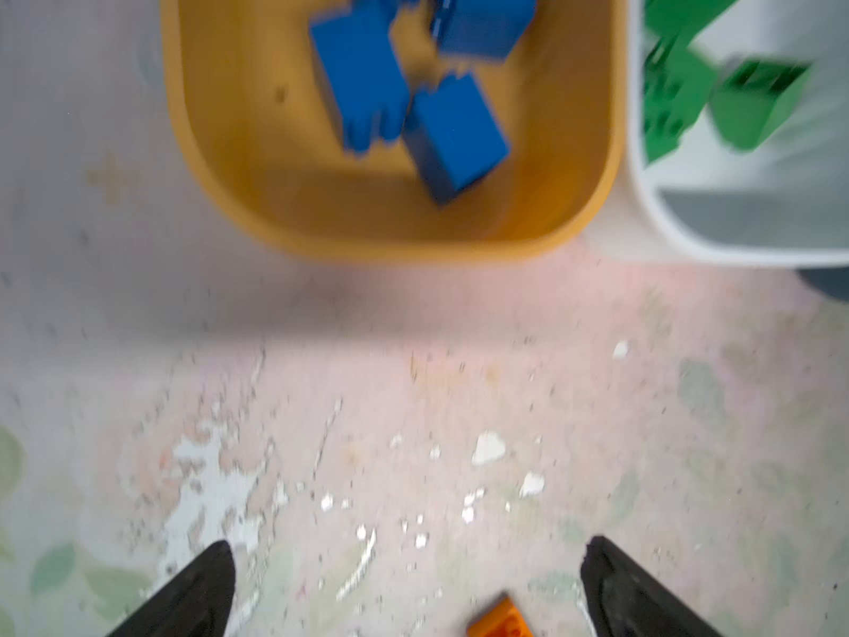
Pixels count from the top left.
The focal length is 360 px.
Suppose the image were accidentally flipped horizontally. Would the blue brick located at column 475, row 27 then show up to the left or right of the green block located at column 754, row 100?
right

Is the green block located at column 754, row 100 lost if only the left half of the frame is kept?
yes

